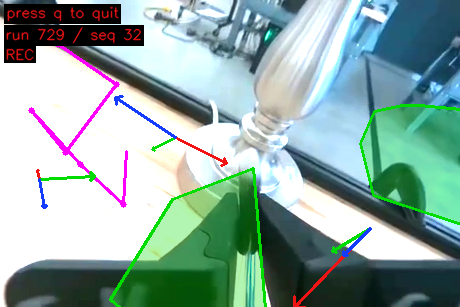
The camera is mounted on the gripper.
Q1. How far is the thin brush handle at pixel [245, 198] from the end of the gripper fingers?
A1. I'd put it at 1.2 cm.

